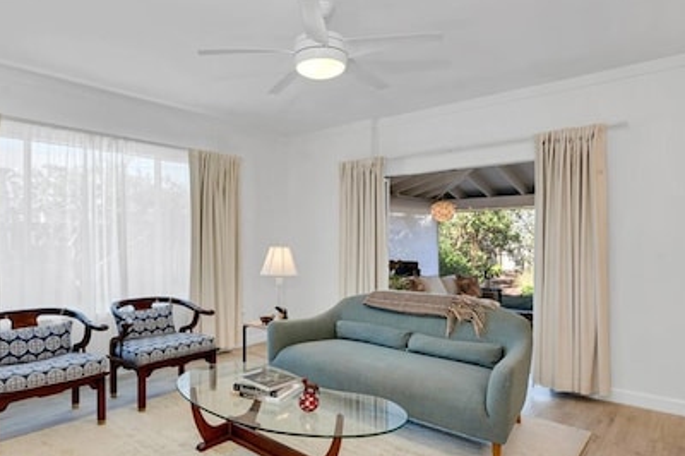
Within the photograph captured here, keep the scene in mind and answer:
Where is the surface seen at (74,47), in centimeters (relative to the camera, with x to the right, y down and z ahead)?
(-198, -132, 338)

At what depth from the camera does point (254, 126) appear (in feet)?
18.7

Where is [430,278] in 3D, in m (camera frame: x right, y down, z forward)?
(1.32, 0.79, 7.23)

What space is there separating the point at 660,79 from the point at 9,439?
215 inches

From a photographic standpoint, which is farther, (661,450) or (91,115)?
(91,115)

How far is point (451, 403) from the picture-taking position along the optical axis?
9.40ft

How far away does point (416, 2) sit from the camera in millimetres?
2856

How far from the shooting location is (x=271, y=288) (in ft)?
20.0

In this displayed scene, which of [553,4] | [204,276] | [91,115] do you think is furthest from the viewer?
[204,276]

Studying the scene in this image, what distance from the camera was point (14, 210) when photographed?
12.4 ft

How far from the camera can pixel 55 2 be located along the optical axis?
9.04 feet

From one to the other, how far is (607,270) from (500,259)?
520 centimetres

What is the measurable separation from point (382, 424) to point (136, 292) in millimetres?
3197

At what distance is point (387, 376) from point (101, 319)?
2.84m

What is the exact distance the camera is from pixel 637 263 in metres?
3.94

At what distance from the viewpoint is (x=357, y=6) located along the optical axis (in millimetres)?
2845

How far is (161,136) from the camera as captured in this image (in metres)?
4.88

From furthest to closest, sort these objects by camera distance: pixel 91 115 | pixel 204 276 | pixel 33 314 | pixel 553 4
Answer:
pixel 204 276, pixel 91 115, pixel 33 314, pixel 553 4

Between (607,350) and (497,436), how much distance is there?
178 centimetres

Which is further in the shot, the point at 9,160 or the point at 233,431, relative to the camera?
the point at 9,160

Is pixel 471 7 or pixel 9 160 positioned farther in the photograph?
pixel 9 160

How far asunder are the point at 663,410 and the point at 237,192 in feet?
14.9

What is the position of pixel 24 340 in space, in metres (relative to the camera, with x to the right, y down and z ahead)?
(-2.34, 0.83, 3.27)
